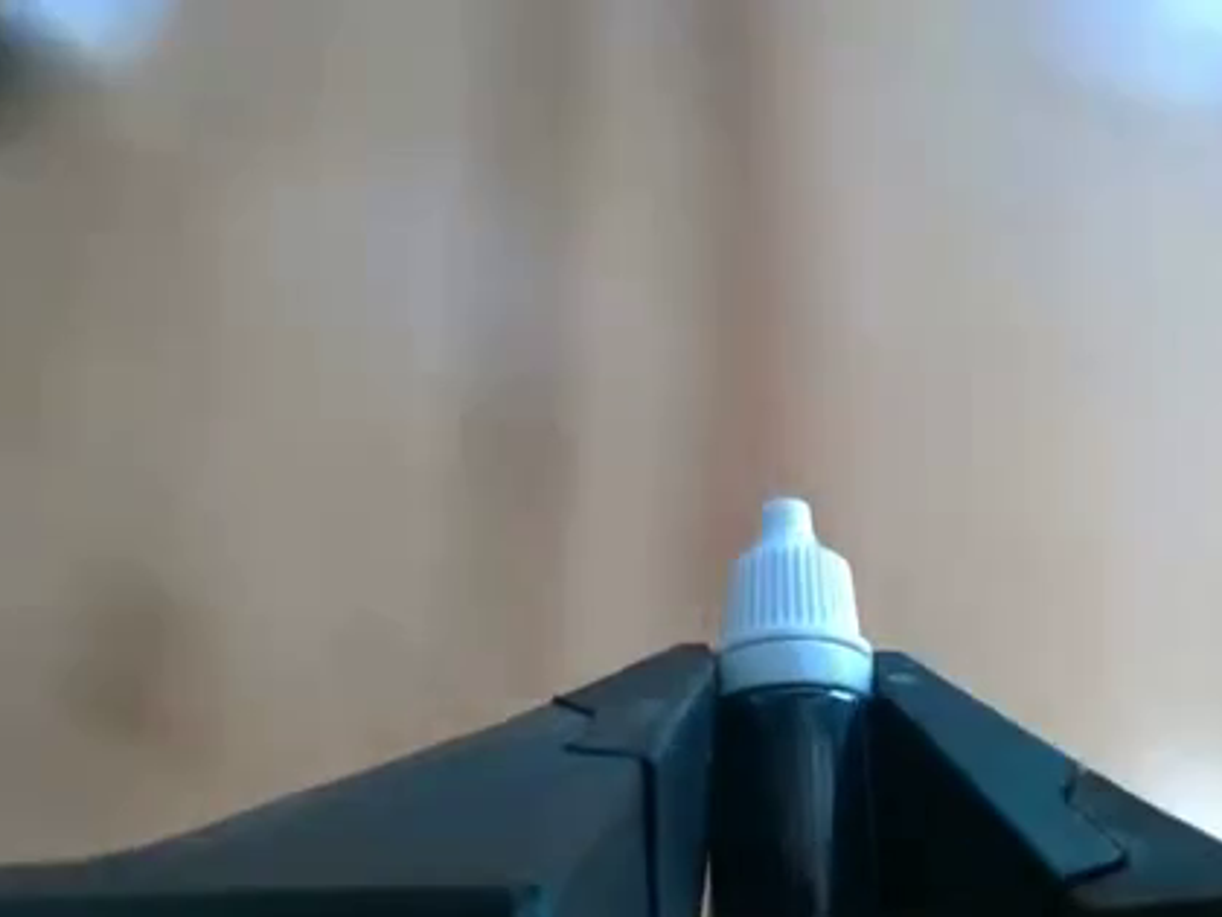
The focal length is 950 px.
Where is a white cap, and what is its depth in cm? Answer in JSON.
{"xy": [787, 606], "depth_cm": 9.7}
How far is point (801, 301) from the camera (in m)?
0.26
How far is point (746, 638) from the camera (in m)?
0.10
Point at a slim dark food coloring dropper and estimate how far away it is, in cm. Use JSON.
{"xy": [787, 764], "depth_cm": 9.0}
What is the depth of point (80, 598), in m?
0.18
